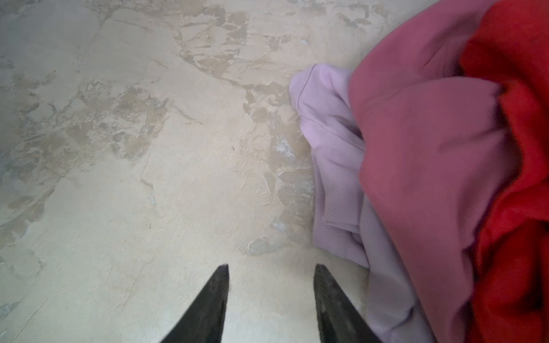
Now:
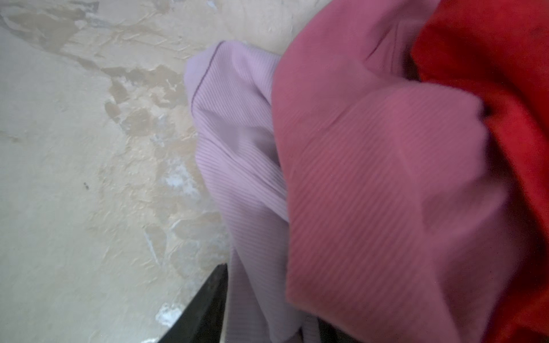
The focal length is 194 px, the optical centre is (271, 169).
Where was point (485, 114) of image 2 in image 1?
[495, 92]
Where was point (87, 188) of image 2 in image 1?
[234, 149]
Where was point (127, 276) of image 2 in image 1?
[254, 199]
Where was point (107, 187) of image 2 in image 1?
[244, 149]
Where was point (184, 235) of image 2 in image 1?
[285, 180]
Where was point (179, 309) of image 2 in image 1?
[282, 222]
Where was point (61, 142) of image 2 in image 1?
[221, 124]
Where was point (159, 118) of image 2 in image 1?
[272, 112]
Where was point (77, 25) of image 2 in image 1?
[229, 62]
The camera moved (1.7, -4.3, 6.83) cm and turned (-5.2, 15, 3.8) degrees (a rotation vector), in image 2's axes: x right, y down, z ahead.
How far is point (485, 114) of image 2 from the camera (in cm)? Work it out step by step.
Match in image 1: (495, 92)
Lens distortion: small
Corrected for the turn = (495, 92) rotated by (5.2, -15, -3.8) degrees = (403, 79)
Shift in x = 403 - 485 = -82 px
Pixels from centre = 403 - 271 = 132 px
Depth = (focal length * move right - pixels from centre * move ahead) / shift = (194 * 1.7 - 132 * 6.83) / (-82) = (329.8 - 901.56) / (-82) = -571.76 / (-82) = 7.0 cm
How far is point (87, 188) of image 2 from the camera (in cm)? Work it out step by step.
Match in image 1: (234, 149)
Lens distortion: small
Corrected for the turn = (234, 149) rotated by (5.2, -15, -3.8) degrees = (174, 133)
Shift in x = 174 - 87 = 87 px
Pixels from centre = 174 - 271 = -97 px
Depth = (focal length * move right - pixels from centre * move ahead) / shift = (194 * 1.7 - (-97) * 6.83) / 87 = (329.8 - (-662.51)) / 87 = 992.31 / 87 = 11.4 cm
